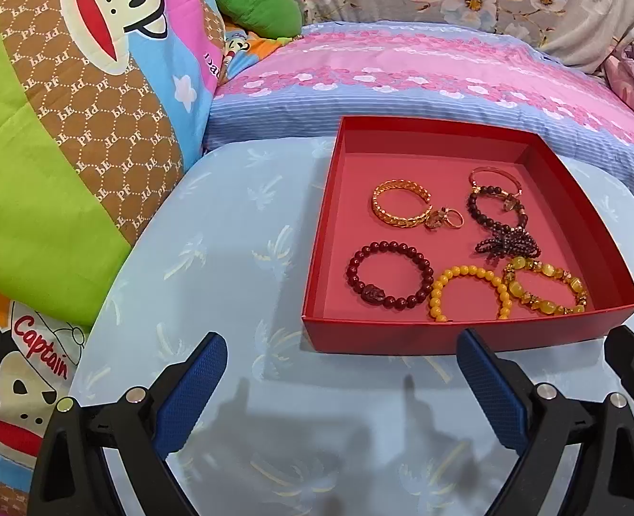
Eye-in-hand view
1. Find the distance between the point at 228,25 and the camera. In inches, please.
It's 23.6 in away.
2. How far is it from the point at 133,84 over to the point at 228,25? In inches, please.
Approximately 22.3 in.
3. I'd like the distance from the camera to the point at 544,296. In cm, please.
The depth is 17.9 cm.
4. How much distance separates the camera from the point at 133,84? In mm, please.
About 248 mm from the camera.
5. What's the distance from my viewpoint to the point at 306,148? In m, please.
Looks like 0.349 m.
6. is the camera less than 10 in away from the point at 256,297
Yes.
